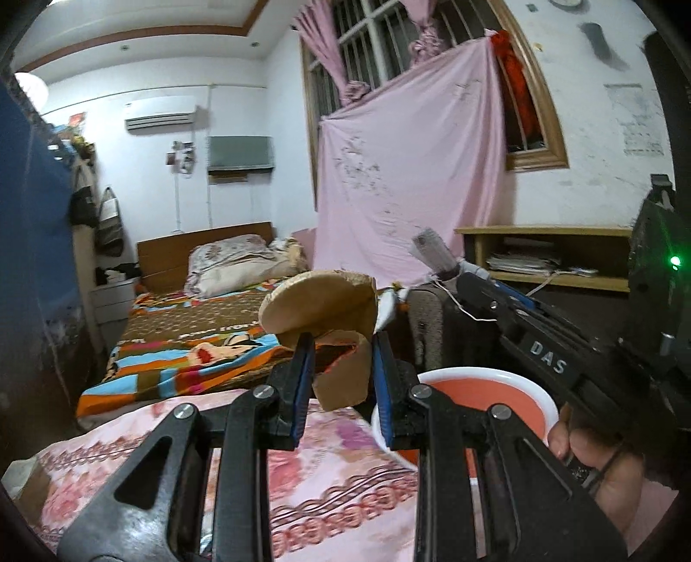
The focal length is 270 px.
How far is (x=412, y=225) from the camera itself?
1325mm

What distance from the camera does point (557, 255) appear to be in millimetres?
592

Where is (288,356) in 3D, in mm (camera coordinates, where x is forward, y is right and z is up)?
(728, -150, -229)

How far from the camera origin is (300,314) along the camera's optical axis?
4.38 inches

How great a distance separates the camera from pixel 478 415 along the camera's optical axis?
0.221 feet

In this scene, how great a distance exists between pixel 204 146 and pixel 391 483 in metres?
2.945

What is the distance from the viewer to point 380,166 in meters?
1.442

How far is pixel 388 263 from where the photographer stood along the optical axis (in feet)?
4.904

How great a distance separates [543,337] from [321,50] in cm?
227.7

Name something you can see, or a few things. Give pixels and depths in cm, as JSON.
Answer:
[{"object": "colourful blanket", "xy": [182, 350], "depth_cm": 77.5}, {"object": "crushed tan paper cup", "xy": [320, 307], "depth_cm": 11.0}, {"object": "wooden desk", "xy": [549, 260], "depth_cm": 58.4}, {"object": "wad", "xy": [430, 249], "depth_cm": 17.9}]

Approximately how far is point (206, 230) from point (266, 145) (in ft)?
3.674

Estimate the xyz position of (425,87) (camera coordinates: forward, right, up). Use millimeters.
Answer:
(1065, 434, 967)

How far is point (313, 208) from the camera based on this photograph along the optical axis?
2.101m

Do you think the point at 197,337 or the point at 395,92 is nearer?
the point at 197,337

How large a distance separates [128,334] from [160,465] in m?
1.369

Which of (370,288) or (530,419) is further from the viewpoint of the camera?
(530,419)

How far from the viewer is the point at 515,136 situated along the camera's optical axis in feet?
2.700

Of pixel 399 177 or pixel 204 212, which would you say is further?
pixel 204 212
